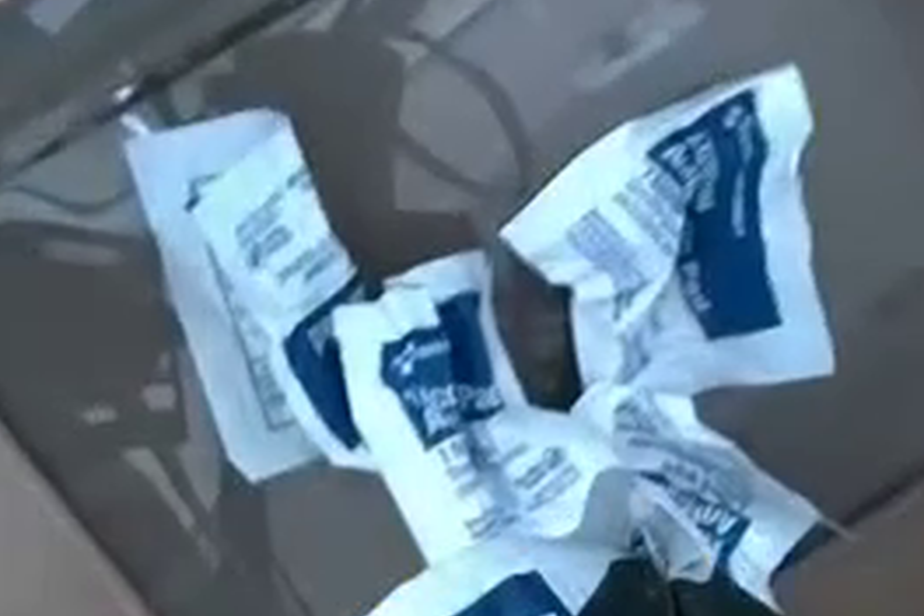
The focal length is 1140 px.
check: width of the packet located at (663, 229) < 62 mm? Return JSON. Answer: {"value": true}
